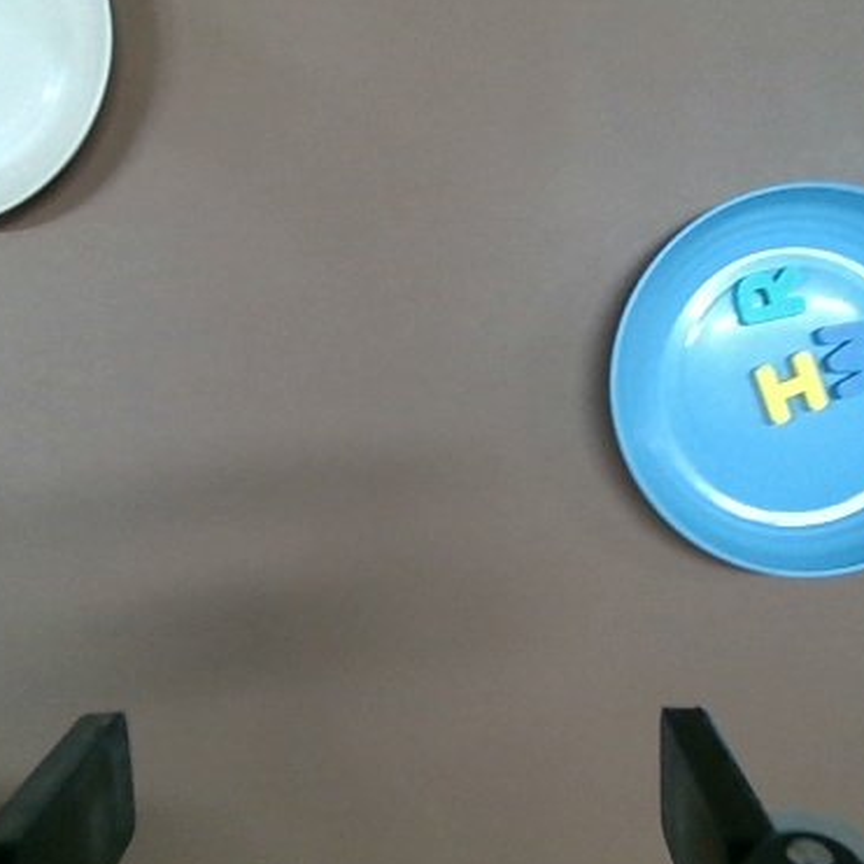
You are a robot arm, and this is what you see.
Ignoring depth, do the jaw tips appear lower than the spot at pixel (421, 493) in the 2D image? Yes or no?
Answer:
Yes.
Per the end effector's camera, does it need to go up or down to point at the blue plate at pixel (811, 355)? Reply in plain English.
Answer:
Going by the hand-eye camera, the hand must shift toward the blue plate up.
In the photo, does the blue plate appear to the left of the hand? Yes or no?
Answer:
No
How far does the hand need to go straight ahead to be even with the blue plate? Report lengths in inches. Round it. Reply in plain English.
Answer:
The approach depth from the fingertips to the blue plate is about 12in.
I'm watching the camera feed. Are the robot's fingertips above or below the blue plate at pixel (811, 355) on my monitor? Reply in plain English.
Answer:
In the photo, the robot's fingertips are below the blue plate at pixel (811, 355).
